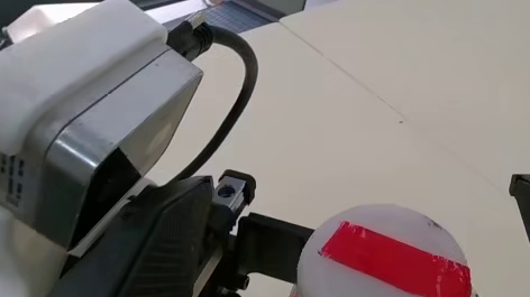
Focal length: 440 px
Compute the position of the red label strip relative to the camera in cm. Axis convention: x right, y forward, z up.

(2.0, 9.0, -2.4)

